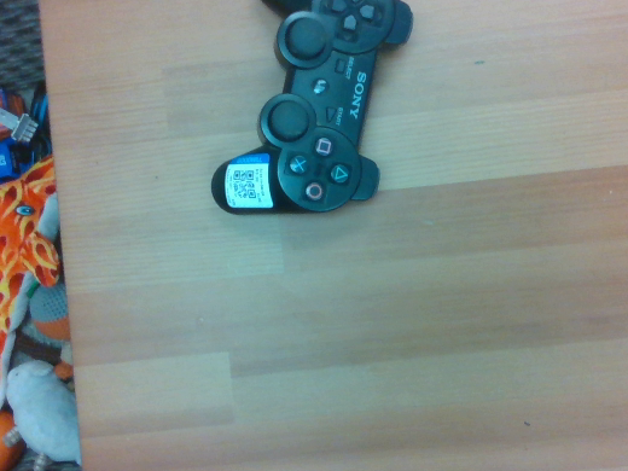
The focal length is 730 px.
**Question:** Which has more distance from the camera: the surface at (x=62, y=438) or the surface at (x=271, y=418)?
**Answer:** the surface at (x=62, y=438)

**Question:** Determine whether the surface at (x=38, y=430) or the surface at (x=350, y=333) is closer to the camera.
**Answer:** the surface at (x=350, y=333)

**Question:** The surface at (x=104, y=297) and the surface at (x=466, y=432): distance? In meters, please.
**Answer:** ~0.215 m

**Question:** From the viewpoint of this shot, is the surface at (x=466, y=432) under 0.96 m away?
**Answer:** yes

